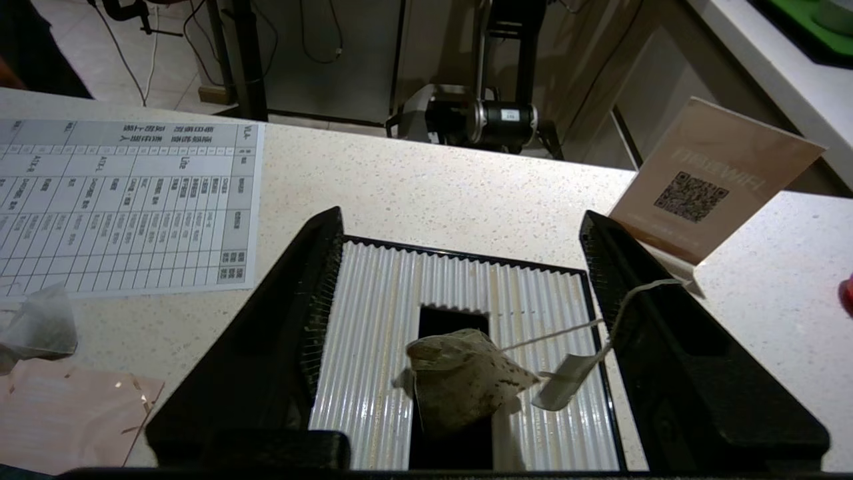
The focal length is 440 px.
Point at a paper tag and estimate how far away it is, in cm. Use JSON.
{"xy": [724, 162], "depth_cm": 35.0}
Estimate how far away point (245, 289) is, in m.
0.35
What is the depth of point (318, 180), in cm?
42.9
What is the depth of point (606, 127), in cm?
141.2
